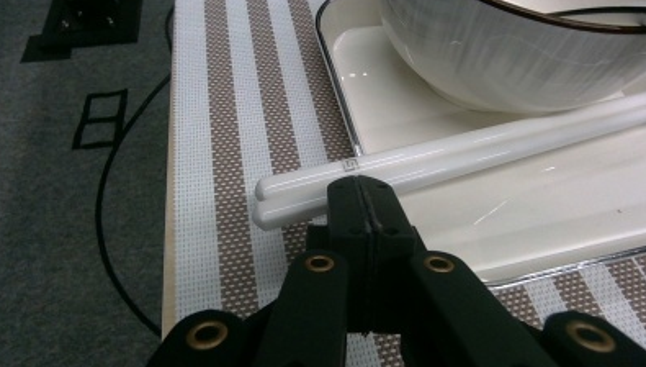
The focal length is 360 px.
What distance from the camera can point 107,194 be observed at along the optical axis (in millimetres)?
854

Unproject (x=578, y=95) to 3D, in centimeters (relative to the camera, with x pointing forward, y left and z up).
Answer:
(11.3, -8.2, 2.8)

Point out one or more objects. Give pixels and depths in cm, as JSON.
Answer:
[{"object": "striped placemat", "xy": [224, 149], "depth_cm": 14.6}, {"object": "white square plate", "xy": [551, 207], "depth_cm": 13.8}]

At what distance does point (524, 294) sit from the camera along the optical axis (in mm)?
122

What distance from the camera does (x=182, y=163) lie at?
0.465ft

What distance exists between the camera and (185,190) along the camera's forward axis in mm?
135

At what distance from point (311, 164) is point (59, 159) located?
100.9 centimetres

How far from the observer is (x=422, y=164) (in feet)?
0.39

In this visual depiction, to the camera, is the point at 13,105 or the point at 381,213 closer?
the point at 381,213

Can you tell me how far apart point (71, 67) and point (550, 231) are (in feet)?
4.28

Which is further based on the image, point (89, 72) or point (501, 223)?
point (89, 72)

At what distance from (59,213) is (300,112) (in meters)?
0.91

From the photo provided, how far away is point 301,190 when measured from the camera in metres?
0.10

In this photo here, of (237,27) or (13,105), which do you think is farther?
(13,105)

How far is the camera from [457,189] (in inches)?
5.51

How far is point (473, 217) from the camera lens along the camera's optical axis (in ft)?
0.44

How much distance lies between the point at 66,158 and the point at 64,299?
1.209 ft

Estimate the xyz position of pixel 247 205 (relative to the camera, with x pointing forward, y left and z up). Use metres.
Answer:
(0.134, 0.028, -0.008)
